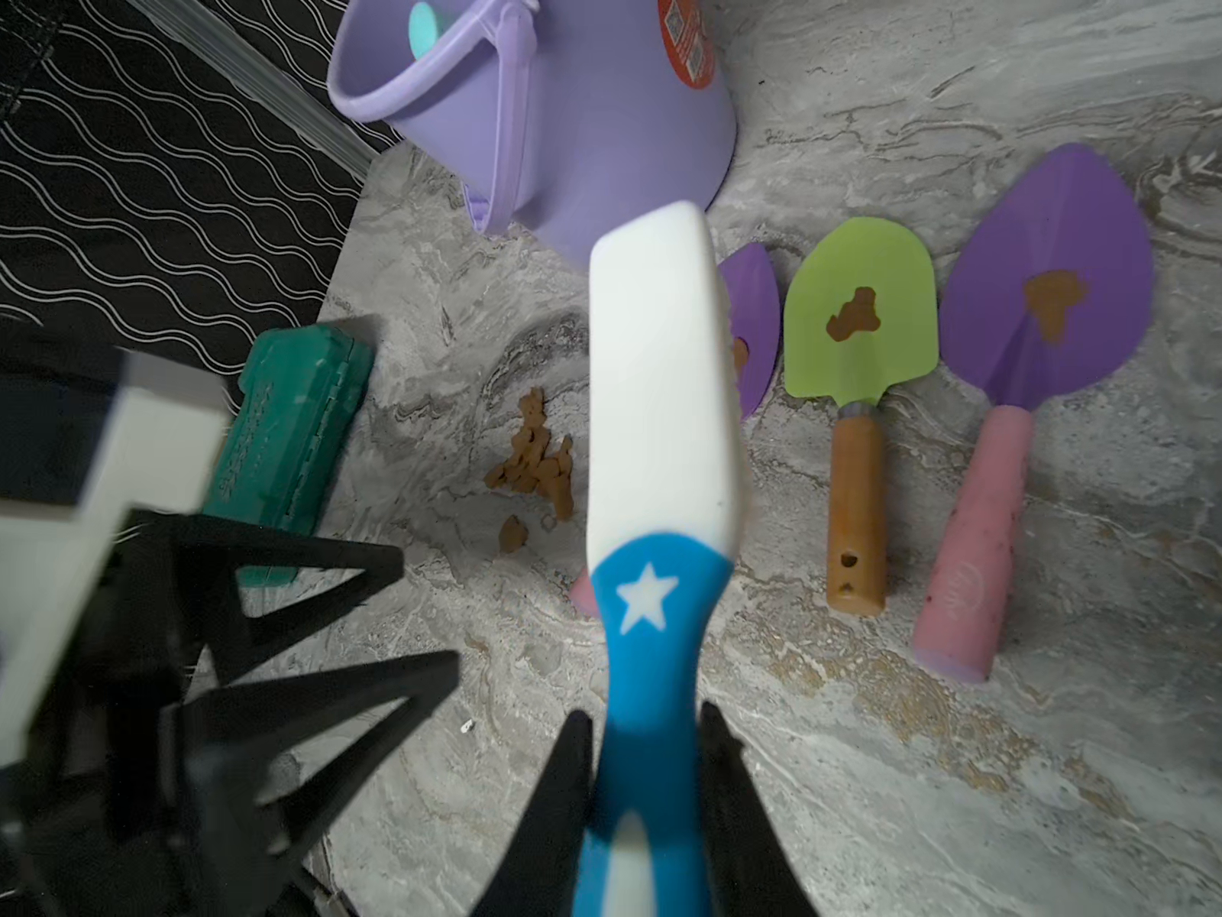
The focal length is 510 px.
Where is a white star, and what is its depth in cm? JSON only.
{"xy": [645, 596], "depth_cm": 9.2}
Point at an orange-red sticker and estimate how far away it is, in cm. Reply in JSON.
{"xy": [689, 41], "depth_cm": 28.0}
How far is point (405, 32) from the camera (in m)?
0.327
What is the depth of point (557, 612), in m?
0.318
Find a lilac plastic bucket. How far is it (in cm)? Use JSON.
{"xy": [609, 144], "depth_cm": 27.7}
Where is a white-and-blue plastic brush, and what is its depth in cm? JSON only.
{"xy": [659, 380], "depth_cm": 11.4}
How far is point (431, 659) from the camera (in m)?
0.182
